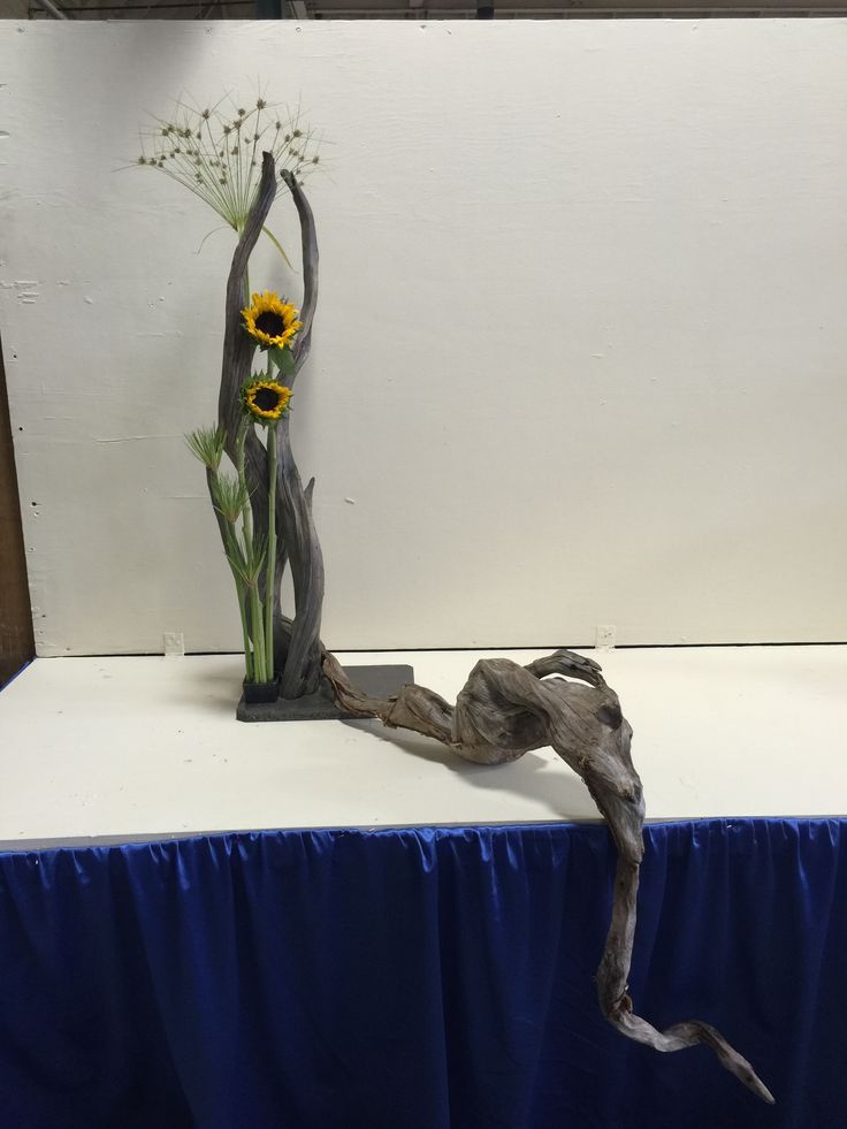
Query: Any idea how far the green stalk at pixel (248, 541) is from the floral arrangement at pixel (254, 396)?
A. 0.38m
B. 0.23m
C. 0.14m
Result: B
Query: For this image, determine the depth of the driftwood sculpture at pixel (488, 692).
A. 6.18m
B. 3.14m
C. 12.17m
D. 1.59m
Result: D
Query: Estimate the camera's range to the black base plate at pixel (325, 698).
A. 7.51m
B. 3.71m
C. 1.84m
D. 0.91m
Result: C
